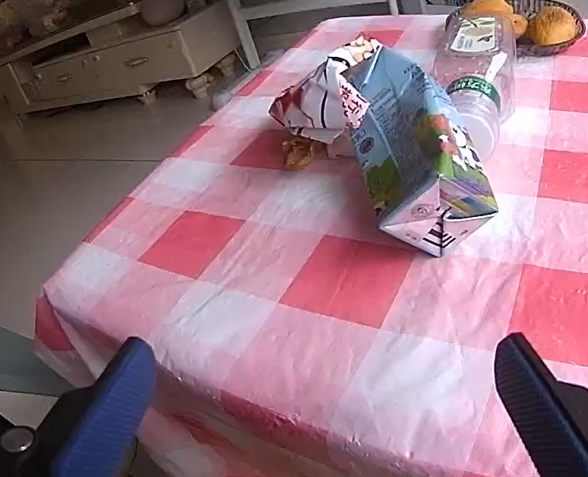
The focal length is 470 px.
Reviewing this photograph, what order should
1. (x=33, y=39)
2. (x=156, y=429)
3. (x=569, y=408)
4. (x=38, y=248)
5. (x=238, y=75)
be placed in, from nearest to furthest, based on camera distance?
(x=569, y=408) < (x=156, y=429) < (x=38, y=248) < (x=238, y=75) < (x=33, y=39)

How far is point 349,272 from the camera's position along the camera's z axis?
23.8 cm

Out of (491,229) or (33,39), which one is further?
(33,39)

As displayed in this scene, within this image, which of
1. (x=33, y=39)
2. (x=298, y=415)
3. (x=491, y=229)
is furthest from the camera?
(x=33, y=39)

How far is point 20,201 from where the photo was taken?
155.5cm

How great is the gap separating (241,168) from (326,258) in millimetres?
126

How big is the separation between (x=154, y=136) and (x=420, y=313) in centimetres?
149.1

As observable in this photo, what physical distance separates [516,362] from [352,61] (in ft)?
0.70

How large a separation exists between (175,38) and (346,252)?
1497 mm

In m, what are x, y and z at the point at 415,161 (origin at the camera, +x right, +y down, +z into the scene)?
(0.058, -0.037, 0.217)

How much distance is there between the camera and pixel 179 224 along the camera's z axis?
0.31m

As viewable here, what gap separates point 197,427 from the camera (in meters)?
0.32

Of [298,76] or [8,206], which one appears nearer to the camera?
[298,76]

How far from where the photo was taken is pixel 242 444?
0.28m

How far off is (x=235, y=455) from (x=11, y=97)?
276.9 cm

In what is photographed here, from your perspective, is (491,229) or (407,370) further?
(491,229)

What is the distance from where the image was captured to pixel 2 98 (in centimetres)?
312.1

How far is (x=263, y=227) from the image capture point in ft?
0.93

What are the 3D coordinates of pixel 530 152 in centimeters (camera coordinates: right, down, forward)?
(15.1, -5.4, 26.9)

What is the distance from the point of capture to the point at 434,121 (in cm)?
21.0

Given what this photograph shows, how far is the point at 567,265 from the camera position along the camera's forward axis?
0.20 m

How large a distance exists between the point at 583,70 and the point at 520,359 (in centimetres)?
34.9

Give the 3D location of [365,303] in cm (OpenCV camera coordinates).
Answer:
(3.4, 3.1, 21.9)
